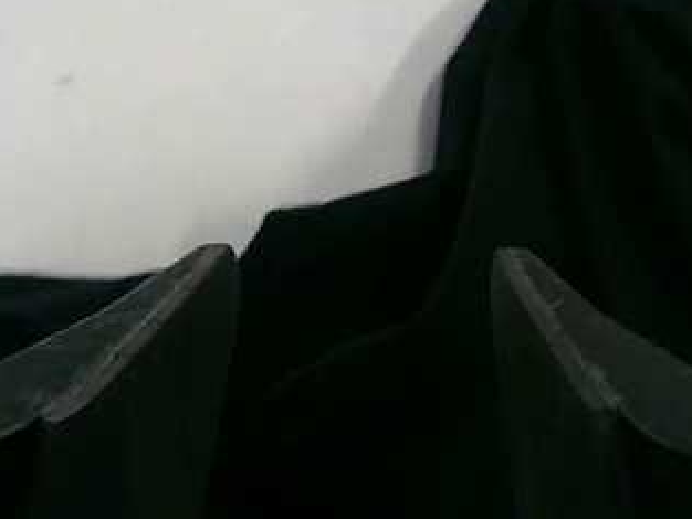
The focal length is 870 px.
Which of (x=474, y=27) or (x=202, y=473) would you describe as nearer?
(x=202, y=473)

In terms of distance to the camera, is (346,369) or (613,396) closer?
(613,396)

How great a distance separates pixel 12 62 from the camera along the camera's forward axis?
25.0cm

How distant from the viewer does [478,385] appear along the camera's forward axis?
7.83 inches

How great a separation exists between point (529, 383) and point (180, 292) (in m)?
0.049

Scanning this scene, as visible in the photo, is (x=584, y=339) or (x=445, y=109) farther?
(x=445, y=109)

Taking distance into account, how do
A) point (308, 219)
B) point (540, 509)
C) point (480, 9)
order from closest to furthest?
point (540, 509)
point (308, 219)
point (480, 9)

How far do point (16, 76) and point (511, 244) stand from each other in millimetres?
149

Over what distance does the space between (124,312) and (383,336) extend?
0.089m

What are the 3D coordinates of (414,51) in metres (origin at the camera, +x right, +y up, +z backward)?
(0.023, 0.070, -0.288)

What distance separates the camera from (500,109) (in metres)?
0.232

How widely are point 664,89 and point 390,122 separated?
8.6 cm

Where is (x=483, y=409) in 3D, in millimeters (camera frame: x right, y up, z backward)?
(31, -34, -198)

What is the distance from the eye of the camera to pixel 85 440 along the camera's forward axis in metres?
0.085

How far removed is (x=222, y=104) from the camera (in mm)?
262

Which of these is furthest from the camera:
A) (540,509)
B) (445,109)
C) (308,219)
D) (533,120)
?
(445,109)

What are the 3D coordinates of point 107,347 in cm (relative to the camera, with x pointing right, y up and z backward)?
(-2.6, -1.0, -9.9)

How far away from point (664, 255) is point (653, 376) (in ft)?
0.498

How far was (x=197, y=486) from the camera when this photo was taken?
13.4cm

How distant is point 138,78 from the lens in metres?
0.258

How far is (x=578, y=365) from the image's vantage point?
92 mm

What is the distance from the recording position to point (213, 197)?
0.250m

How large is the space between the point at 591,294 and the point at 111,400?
0.158 m
